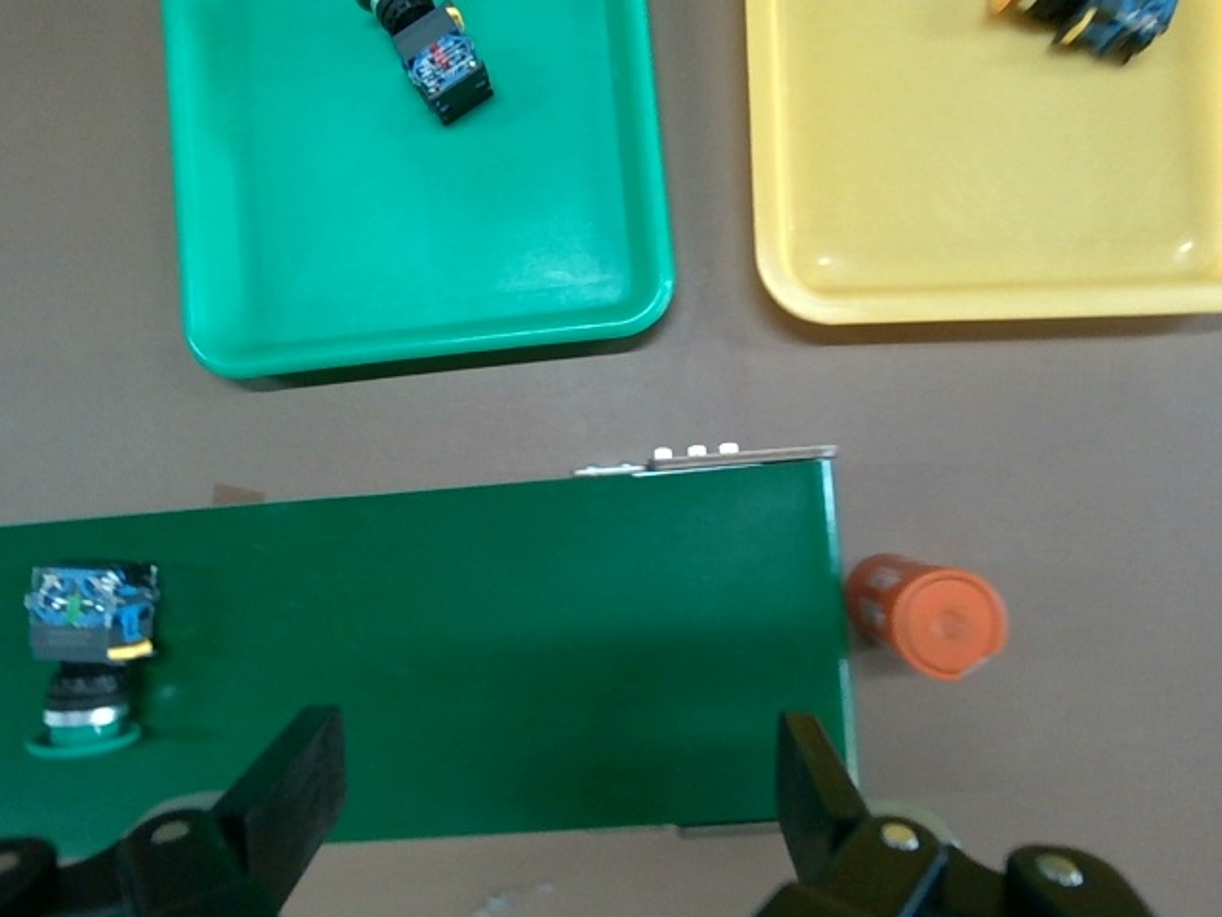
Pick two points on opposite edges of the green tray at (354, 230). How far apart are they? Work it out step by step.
Actual span ≈ 25.2 cm
Edge pixels: (177, 190), (661, 157)
Span in the image = √((661 - 177)² + (190 - 157)²) = 485 px
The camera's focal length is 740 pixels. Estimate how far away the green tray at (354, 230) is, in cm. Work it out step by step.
Depth = focal length × actual span / span in the image = 740 × 25.2 / 485 = 38.4 cm
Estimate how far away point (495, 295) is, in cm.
39.2
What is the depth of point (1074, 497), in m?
0.373
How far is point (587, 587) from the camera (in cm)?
31.4
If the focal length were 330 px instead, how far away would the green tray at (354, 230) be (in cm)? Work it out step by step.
Depth = focal length × actual span / span in the image = 330 × 25.2 / 485 = 17.1 cm
